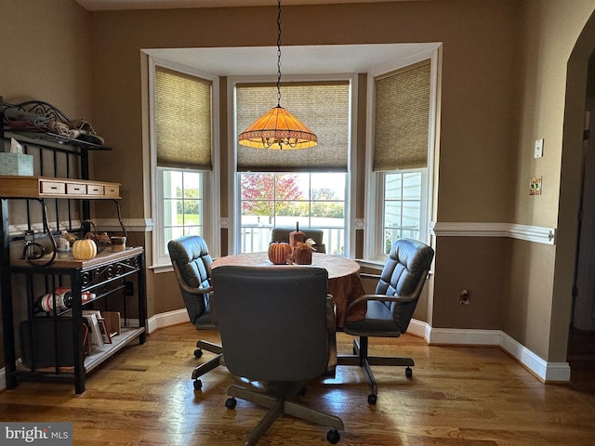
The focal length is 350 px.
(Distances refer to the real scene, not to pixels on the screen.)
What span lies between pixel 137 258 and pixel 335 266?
1.65 metres

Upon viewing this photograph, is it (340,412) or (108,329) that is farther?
(108,329)

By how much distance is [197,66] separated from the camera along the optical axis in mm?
3393

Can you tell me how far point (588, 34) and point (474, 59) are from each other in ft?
2.59

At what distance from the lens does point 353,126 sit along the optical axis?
3.53 meters

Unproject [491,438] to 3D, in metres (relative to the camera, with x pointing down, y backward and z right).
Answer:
(1.13, -1.85, 1.02)

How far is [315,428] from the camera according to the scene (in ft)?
6.24

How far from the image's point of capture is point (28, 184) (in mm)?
2066

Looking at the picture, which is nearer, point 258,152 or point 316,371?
point 316,371

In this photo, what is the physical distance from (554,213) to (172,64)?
3.35 m

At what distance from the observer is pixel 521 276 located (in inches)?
108

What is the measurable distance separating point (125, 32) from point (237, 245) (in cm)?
220

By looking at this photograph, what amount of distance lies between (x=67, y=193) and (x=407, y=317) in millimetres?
2358

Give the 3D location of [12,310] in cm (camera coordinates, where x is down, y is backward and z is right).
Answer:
(57, -227, -184)

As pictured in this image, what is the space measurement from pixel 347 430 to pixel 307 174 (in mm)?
2417

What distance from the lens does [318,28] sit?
2953 millimetres

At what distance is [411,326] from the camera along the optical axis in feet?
10.7

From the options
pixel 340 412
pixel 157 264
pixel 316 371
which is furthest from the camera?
pixel 157 264

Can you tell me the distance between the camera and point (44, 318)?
2.35 metres

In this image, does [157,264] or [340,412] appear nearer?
[340,412]

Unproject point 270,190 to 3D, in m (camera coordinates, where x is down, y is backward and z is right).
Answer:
(-0.34, -3.72, -0.29)

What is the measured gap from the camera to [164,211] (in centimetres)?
341

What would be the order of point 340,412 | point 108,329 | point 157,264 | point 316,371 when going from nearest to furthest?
1. point 316,371
2. point 340,412
3. point 108,329
4. point 157,264
